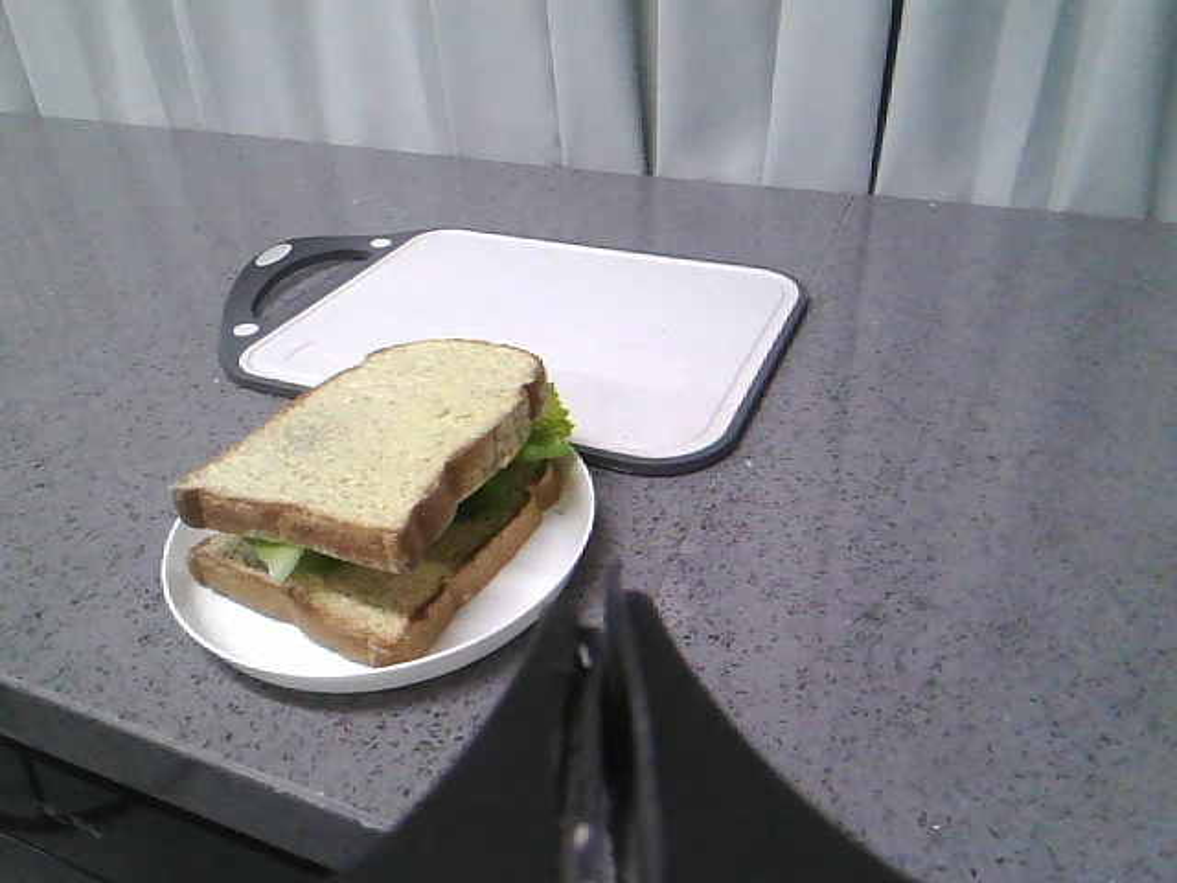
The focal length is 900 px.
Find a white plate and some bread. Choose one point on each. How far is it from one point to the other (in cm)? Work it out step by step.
White plate: at (267, 648), depth ≈ 35.7 cm
Bread: at (361, 470), depth ≈ 35.0 cm
Gap in the image plane ≈ 8.0 cm
Depth gap = 35.7 - 35.0 = 0.7 cm
Distance = sqrt(gap in the image plane^2 + depth gap^2) = sqrt(8.0^2 + 0.7^2) = 8.0 cm
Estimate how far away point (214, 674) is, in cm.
35.3
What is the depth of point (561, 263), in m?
0.65
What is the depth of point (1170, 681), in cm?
33.0
